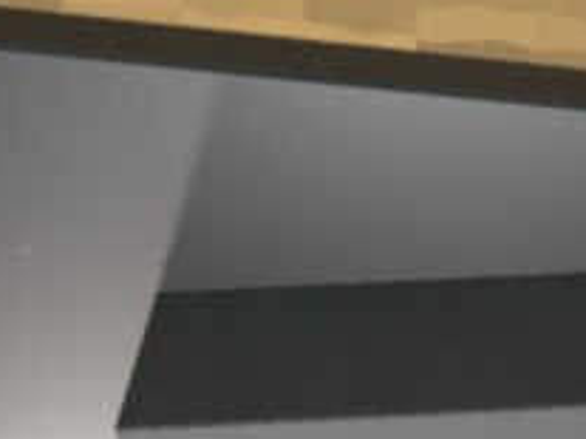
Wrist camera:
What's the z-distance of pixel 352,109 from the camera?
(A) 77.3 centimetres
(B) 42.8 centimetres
B
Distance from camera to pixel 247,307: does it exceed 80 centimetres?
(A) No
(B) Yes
A
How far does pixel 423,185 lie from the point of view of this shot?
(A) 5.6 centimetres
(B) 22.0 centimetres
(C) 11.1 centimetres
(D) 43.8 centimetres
D
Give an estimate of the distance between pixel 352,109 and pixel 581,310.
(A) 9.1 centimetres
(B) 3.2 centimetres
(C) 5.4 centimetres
A
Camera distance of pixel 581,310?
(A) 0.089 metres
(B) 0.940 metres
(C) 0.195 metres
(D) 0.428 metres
D
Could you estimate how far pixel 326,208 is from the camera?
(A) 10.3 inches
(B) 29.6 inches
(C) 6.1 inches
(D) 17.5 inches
D
